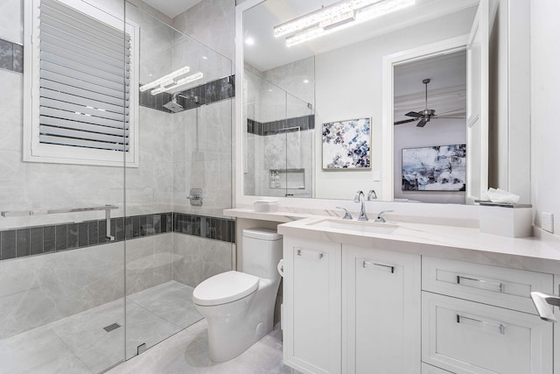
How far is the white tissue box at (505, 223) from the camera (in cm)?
110.1
